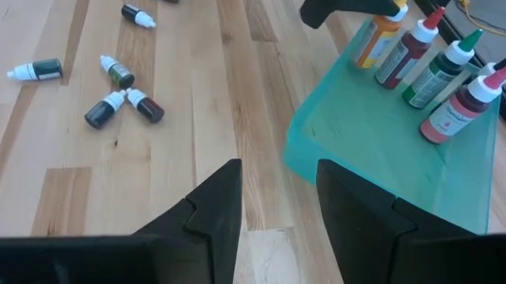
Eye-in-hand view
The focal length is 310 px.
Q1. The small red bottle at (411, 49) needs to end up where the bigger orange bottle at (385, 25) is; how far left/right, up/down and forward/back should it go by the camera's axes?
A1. 3.9 centimetres to the left / 2.5 centimetres up / 1.7 centimetres back

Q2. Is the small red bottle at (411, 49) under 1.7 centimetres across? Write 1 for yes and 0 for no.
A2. 0

